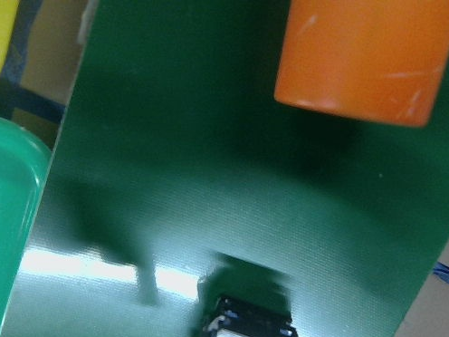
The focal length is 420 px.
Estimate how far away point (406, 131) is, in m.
0.151
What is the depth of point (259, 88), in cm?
14.3
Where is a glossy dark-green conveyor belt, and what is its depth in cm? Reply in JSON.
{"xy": [194, 187], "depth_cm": 15.2}
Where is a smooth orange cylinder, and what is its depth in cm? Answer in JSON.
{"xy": [362, 59], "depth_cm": 9.7}
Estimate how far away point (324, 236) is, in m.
0.161
